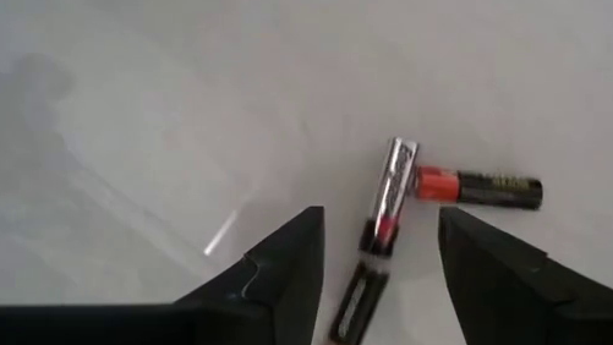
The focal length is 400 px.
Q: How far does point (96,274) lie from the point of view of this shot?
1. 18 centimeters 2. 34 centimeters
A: 1. 18 centimeters
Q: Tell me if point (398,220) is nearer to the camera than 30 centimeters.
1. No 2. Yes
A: 2. Yes
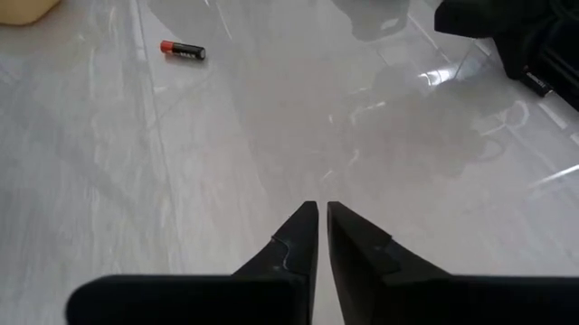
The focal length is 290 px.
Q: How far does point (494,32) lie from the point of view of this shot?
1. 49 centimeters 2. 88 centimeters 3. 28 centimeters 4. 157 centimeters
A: 3. 28 centimeters
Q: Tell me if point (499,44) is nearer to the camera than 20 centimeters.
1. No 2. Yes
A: 1. No
